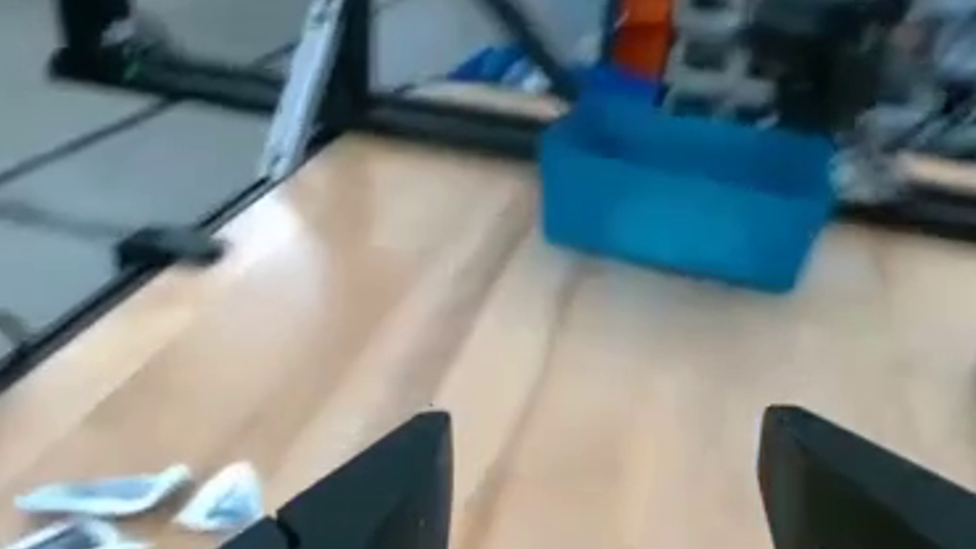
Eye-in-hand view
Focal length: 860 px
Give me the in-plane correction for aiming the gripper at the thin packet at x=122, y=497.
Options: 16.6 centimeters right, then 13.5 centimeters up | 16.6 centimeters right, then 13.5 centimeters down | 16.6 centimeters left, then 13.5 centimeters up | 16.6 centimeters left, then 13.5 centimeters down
16.6 centimeters left, then 13.5 centimeters down

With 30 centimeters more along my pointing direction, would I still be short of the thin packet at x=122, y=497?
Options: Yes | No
No

